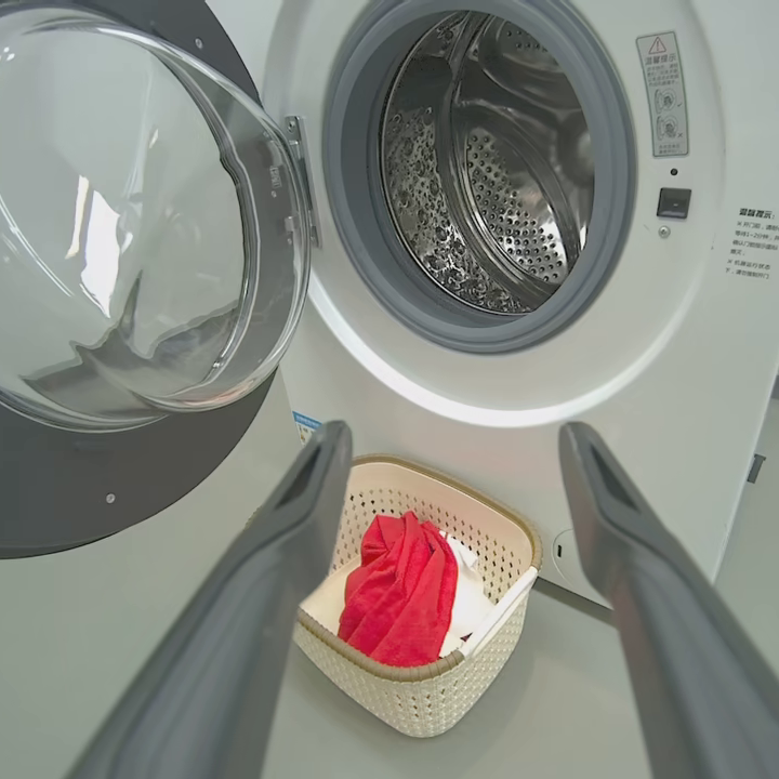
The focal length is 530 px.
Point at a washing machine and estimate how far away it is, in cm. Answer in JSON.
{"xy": [480, 228], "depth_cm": 48.7}
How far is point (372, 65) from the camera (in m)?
0.43
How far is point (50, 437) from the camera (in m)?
0.34
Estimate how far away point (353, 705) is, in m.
0.54
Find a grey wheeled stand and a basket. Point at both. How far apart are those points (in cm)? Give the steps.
Grey wheeled stand: pixel (725, 726), depth ≈ 5.8 cm
Basket: pixel (422, 696), depth ≈ 43.7 cm
Gap across the image ≈ 19.1 cm
Depth gap = 43.7 - 5.8 = 37.9 cm
Total distance = sqrt(gap across the image^2 + depth gap^2) = sqrt(19.1^2 + 37.9^2) = 42.4 cm
